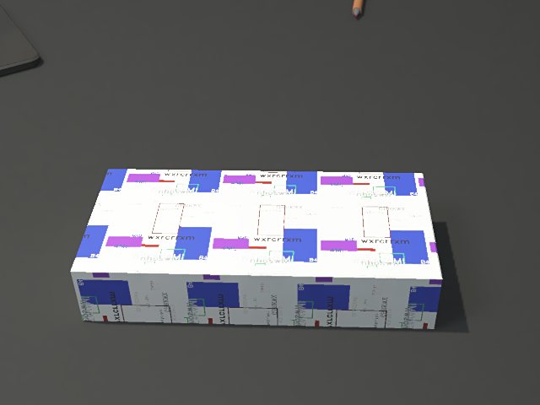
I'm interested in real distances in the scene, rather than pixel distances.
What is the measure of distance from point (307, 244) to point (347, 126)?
17.2 centimetres

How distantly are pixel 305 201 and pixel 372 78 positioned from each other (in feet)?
0.682

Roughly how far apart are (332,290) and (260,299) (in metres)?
0.036

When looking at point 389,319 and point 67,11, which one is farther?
point 67,11

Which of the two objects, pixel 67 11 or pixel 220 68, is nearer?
pixel 220 68

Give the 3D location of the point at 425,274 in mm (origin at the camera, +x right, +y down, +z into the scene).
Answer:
(74, 34, 359)

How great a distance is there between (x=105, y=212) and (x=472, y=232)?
208mm

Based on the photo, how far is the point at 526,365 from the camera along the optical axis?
36.0 cm

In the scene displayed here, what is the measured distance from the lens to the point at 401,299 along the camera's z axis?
36.7 centimetres

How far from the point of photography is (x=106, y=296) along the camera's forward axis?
37.6 centimetres

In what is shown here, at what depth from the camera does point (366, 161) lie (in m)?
0.494

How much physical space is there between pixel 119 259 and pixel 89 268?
1.5 centimetres

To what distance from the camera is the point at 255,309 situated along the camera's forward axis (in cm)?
37.6

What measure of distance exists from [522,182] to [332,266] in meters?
0.174

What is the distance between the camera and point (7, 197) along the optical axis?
0.472 metres

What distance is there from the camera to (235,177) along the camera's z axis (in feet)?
1.385

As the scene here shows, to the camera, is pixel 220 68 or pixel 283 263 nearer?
pixel 283 263

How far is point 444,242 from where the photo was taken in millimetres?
431

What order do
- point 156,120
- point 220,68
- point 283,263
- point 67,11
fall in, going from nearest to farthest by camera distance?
point 283,263, point 156,120, point 220,68, point 67,11

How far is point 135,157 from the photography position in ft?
1.651

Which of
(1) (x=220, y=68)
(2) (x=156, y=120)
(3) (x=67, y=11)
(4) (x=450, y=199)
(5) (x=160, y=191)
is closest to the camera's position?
(5) (x=160, y=191)

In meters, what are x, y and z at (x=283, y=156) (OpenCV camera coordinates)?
(0.009, -0.030, 0.501)

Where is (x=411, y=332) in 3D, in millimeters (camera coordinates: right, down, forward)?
(71, 65, 378)
